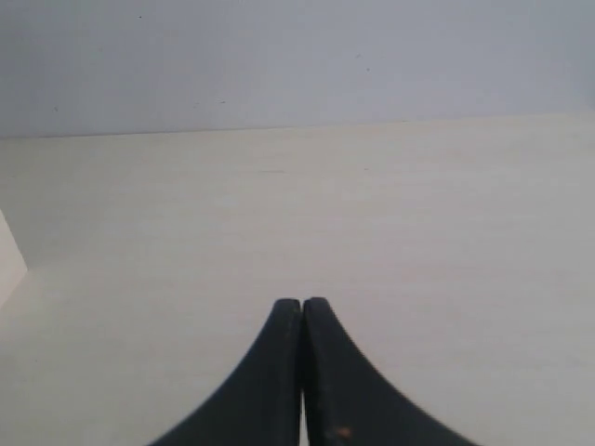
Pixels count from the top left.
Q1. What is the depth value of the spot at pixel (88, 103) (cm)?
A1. 66.8cm.

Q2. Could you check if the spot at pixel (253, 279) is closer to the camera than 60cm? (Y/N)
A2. Y.

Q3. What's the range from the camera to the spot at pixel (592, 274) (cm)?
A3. About 39.3cm from the camera.

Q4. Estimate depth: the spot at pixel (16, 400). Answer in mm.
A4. The depth is 312mm.

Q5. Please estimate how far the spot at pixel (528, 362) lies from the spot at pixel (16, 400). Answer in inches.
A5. roughly 13.8in

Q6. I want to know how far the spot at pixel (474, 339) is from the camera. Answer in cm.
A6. Its depth is about 33.9cm.

